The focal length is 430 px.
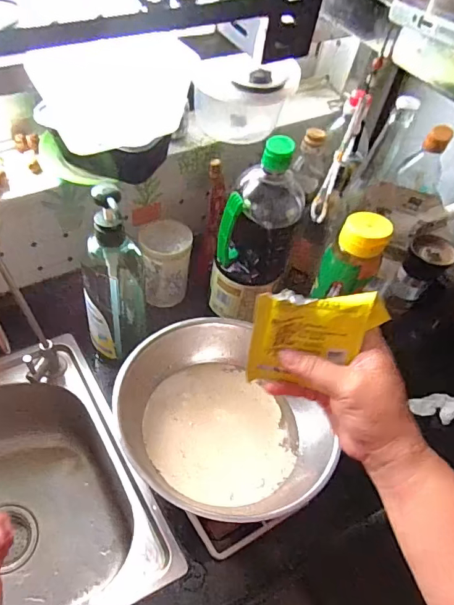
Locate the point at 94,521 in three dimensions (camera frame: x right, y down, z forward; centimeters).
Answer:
(-22.9, 38.1, 65.3)

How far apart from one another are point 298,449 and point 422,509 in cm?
24.7

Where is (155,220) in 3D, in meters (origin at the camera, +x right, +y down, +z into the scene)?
(-0.121, -0.123, 0.713)

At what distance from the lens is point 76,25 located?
1.172ft

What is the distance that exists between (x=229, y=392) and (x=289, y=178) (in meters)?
0.286

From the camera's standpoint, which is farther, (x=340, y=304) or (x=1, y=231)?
(x=1, y=231)

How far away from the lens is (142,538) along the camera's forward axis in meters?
0.489

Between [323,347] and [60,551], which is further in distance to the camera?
[60,551]

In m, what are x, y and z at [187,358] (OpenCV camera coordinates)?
(-0.059, 0.086, 0.596)

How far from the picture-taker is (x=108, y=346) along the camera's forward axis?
0.606m

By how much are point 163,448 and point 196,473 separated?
0.053 meters

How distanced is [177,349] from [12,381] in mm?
258

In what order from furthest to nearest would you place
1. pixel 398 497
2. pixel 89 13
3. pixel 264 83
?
pixel 264 83 → pixel 89 13 → pixel 398 497

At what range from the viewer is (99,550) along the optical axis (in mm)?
619

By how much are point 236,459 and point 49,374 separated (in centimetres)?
32.3

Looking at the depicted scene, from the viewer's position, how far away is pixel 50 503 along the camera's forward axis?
0.664m

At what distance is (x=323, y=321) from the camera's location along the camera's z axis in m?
0.341

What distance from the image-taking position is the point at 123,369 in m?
0.516

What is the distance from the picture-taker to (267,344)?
0.346 m

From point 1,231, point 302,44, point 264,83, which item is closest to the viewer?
point 302,44

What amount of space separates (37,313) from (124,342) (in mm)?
173

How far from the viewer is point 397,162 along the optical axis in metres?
0.792
